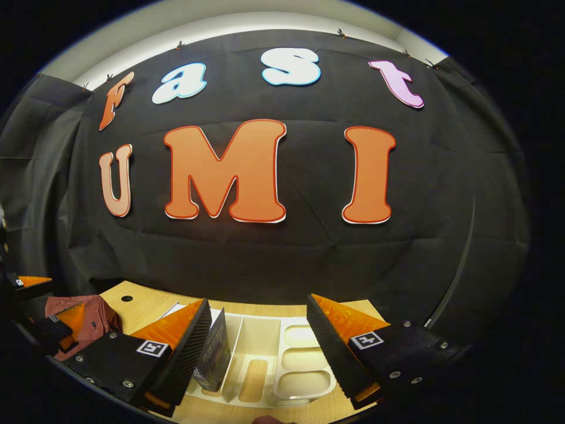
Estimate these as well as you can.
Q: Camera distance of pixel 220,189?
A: 0.474 m.
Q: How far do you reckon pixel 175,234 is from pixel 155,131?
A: The distance is about 0.402 m.
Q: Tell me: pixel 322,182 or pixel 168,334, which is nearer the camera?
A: Pixel 168,334, by the look of it.
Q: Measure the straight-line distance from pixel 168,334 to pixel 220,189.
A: My estimate is 0.439 m.
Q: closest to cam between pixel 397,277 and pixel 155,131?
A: Closer: pixel 155,131
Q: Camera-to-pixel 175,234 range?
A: The depth is 0.518 m.
